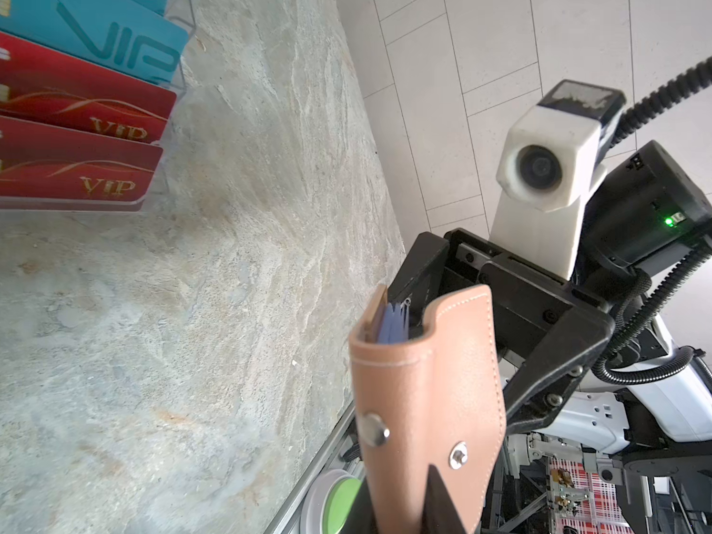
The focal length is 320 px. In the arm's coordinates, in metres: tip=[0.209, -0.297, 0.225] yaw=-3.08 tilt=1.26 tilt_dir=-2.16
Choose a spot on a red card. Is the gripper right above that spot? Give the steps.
Red card: at (21, 79)
Where the gripper would land: (62, 465)
Offset right in the image ≈ -0.084 m
Offset up in the image ≈ 0.161 m
Image right, in the arm's axes = (cos(yaw), sin(yaw)) = (cos(-3.08), sin(-3.08)) = (-0.998, -0.062)
Image up, in the arm's axes = (-sin(yaw), cos(yaw)) = (0.062, -0.998)
Move = offset right × image right + offset up × image up = -0.084 × (-0.998, -0.062) + 0.161 × (0.062, -0.998) = (0.094, -0.155) m
New position = tip + move = (0.209, -0.297) + (0.094, -0.155) = (0.303, -0.452) m
Length of the move = √(0.094² + (-0.155)²) = 0.181 m
Lined up (within 0.02 m)? 0.181 ≥ 0.02, so no
